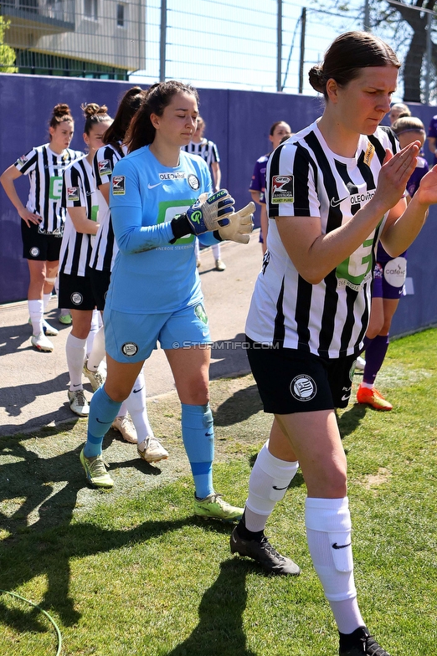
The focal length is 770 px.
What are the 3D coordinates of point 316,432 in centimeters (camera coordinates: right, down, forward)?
(33, 36, 263)

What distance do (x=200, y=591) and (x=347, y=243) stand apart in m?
1.67

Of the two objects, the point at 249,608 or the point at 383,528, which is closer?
the point at 249,608

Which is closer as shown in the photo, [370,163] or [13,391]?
[370,163]

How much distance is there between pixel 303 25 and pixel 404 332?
654cm

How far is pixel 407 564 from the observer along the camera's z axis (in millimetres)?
3463

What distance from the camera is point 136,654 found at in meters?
2.80

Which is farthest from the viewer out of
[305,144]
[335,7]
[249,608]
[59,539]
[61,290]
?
[335,7]

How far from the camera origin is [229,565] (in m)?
3.46

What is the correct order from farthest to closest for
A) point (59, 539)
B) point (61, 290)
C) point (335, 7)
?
point (335, 7) → point (61, 290) → point (59, 539)

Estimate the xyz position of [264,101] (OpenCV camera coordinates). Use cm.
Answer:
(74, -367, 1257)

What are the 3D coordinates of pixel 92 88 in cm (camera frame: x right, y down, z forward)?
(-159, -303, 982)

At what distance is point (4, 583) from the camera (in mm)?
3263

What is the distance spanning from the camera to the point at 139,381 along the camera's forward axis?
187 inches

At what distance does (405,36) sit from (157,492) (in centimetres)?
1479

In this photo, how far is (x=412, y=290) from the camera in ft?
27.9

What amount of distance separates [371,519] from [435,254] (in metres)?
5.43

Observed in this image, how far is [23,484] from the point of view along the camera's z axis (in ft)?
14.2

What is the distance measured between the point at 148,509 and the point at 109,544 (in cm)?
43

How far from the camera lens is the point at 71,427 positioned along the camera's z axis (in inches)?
210

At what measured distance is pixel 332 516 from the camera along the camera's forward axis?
263cm

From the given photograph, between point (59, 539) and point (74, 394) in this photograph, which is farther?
point (74, 394)

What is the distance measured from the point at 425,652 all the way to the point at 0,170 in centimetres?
761
